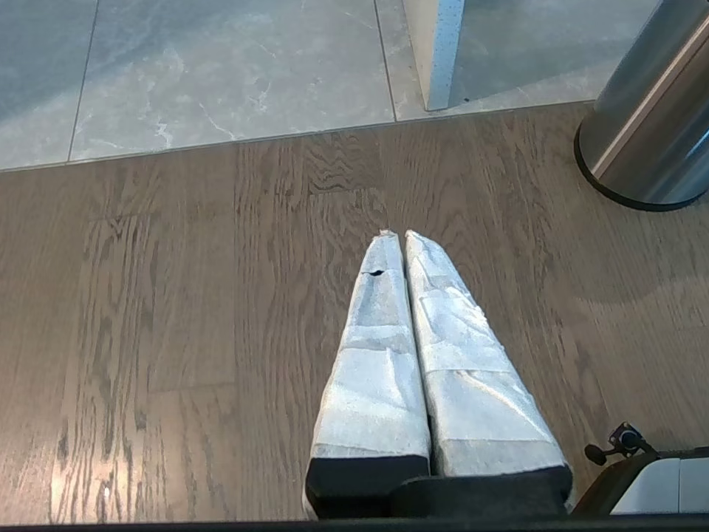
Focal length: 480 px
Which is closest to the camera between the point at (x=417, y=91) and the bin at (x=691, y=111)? The bin at (x=691, y=111)
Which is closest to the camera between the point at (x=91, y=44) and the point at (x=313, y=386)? The point at (x=313, y=386)
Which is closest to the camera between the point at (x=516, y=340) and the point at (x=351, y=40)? The point at (x=516, y=340)
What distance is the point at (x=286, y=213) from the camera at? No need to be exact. 816 millimeters
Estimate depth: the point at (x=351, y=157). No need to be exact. 860 millimeters
